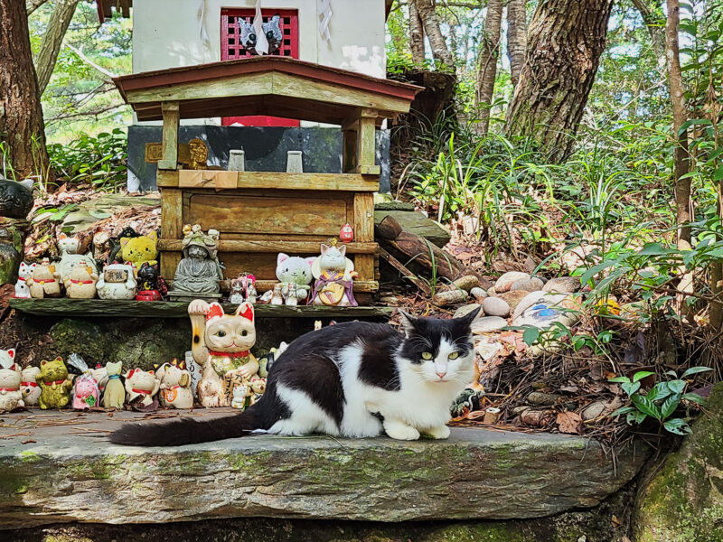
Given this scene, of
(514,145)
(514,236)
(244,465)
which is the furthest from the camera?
(514,145)

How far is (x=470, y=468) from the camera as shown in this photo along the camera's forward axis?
8.26 ft

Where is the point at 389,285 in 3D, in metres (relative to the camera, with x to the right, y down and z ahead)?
(0.21, 0.11, 4.84)

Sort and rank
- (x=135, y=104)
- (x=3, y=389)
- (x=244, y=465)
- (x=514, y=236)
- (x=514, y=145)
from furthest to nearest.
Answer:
(x=514, y=145)
(x=514, y=236)
(x=135, y=104)
(x=3, y=389)
(x=244, y=465)

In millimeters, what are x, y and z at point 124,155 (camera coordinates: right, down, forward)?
(-2640, -1282, 7410)

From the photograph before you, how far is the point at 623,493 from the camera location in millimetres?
2678

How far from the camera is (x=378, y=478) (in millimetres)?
2465

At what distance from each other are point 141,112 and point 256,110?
80 centimetres

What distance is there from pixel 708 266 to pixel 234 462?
2251 millimetres

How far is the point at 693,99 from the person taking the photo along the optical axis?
10.3 feet

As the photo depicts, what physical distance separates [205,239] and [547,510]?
7.90 ft

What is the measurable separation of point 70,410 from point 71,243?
1088mm

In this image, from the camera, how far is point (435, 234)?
16.7 feet

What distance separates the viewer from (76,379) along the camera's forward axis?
3.37 meters

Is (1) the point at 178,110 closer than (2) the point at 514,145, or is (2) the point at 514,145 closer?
(1) the point at 178,110

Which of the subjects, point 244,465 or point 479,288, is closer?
point 244,465

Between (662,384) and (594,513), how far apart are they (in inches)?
23.1

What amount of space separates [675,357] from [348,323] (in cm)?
144

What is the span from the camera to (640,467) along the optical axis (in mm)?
2672

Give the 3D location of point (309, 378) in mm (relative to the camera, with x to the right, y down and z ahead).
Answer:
(-199, 410, 2551)

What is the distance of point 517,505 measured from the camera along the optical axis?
8.48 feet

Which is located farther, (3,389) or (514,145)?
(514,145)

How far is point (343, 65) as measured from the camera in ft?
22.2
